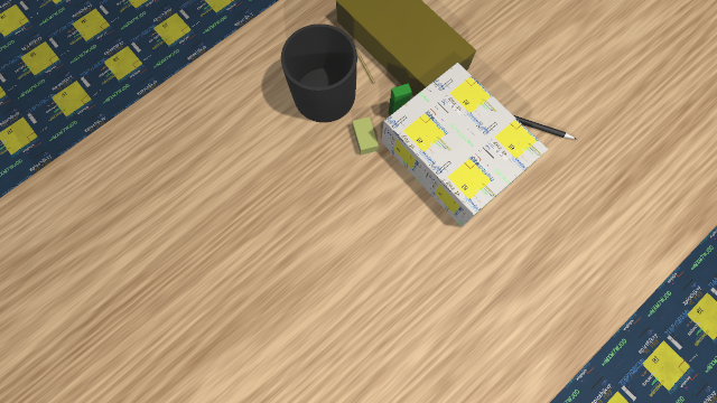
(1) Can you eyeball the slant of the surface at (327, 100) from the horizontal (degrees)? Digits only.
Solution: 89
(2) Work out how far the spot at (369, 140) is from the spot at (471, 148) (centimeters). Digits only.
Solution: 15.6
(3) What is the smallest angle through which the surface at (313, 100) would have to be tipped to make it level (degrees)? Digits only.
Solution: 89
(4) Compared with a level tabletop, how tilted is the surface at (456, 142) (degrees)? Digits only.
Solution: 0
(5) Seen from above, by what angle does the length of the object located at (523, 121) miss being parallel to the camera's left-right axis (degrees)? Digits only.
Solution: 20
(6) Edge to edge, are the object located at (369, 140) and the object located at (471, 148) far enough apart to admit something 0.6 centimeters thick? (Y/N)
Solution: Y.
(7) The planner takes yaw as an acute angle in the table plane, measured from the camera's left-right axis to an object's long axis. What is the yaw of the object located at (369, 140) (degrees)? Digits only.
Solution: 75
